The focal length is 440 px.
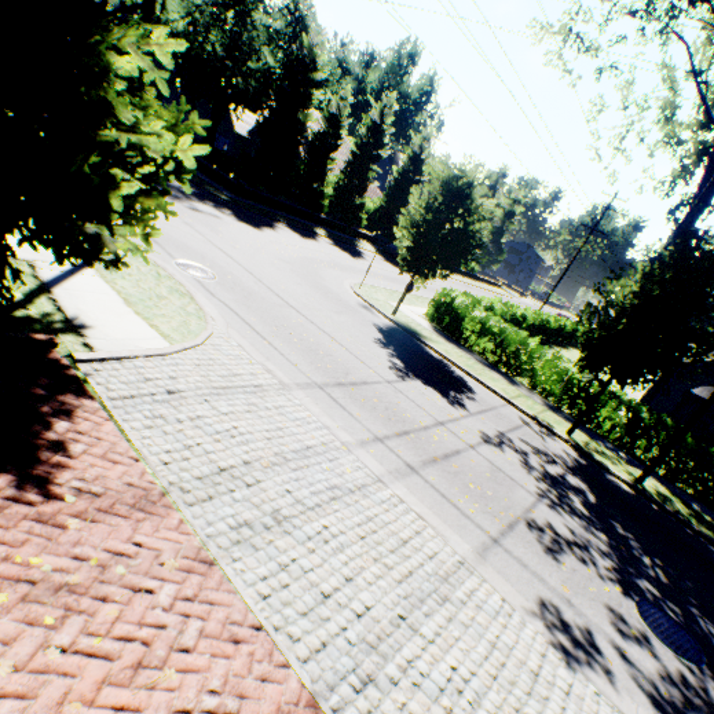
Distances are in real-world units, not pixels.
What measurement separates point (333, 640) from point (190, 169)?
19.4ft

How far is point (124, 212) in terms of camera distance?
22.6 feet

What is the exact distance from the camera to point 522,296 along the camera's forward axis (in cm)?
7865

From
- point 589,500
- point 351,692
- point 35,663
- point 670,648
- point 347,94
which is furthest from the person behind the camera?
point 347,94

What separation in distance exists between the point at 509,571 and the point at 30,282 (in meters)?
9.28

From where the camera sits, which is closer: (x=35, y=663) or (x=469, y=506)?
(x=35, y=663)

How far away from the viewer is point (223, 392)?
7.40 metres

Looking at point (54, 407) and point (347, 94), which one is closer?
point (54, 407)

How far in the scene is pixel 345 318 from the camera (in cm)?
1515

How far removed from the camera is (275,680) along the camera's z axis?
12.1ft

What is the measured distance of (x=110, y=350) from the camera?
6986mm

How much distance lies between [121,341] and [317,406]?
11.7 ft

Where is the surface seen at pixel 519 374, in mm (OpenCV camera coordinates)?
(6579, 763, 17876)

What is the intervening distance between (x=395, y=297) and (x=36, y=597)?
789 inches

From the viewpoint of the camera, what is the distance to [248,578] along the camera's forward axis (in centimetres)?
450

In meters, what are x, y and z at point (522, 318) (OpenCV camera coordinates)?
(10.67, -2.43, 28.74)

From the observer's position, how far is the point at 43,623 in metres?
3.13

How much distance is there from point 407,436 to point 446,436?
136cm

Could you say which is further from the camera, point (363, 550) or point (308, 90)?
point (308, 90)

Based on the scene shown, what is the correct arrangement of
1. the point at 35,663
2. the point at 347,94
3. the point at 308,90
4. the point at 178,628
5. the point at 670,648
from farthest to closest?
the point at 347,94
the point at 308,90
the point at 670,648
the point at 178,628
the point at 35,663

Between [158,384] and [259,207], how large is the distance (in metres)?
24.3

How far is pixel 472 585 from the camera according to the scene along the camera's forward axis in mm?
5892

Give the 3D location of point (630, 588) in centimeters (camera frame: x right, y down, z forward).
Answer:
(496, 420, 775)
